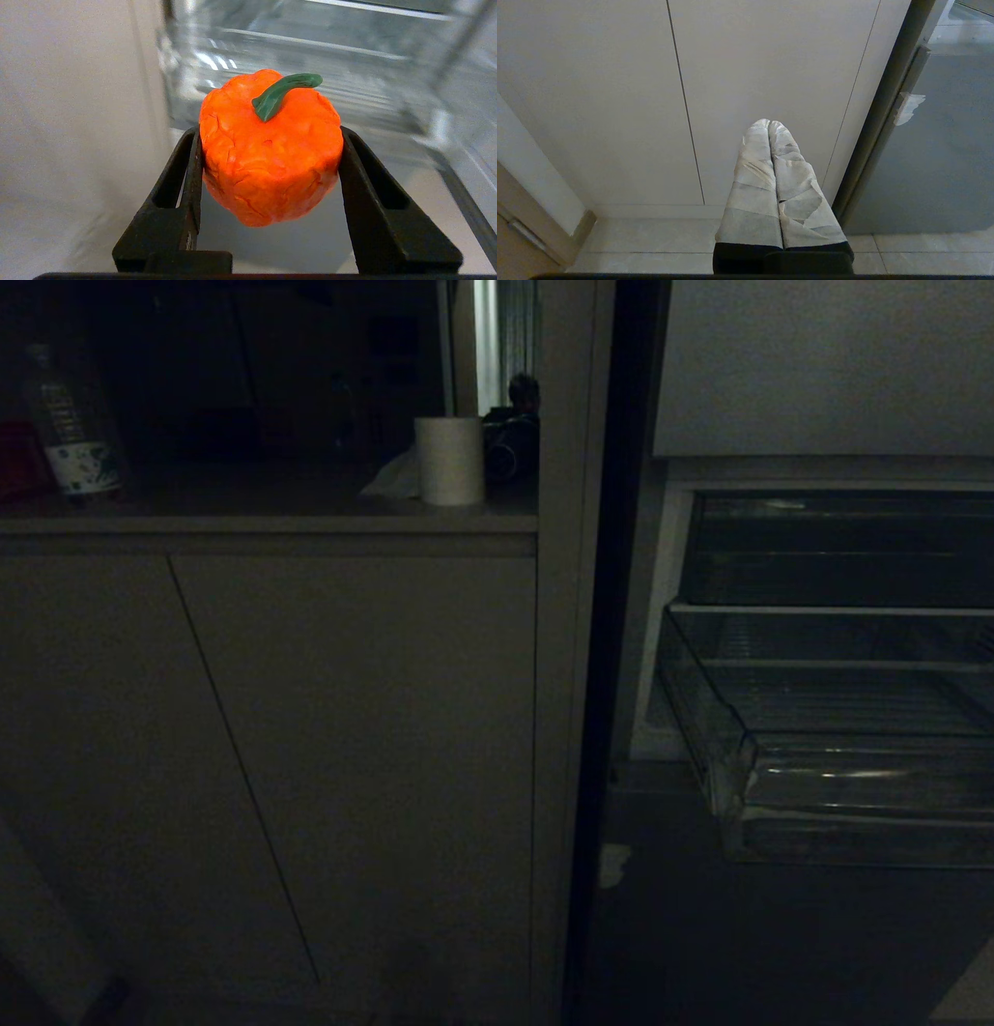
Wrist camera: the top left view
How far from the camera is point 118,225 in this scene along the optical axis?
3.434ft

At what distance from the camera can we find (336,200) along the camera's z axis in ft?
2.331
